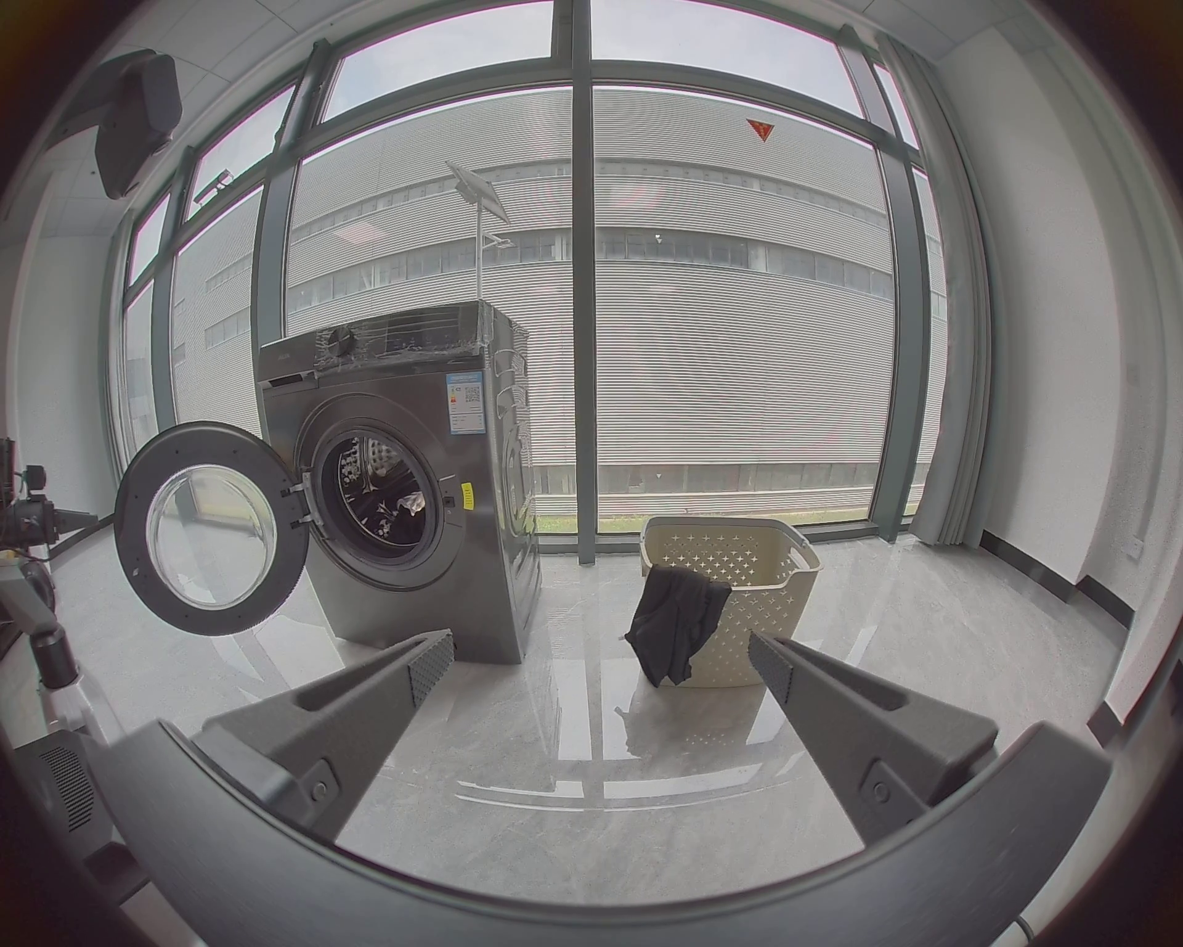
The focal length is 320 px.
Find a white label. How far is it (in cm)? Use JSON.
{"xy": [466, 386], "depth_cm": 53.6}
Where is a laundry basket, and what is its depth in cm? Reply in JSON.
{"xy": [770, 563], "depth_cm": 76.4}
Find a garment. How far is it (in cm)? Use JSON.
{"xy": [679, 610], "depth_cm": 54.6}
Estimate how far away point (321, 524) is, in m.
0.632
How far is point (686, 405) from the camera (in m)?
1.188
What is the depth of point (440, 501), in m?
0.608
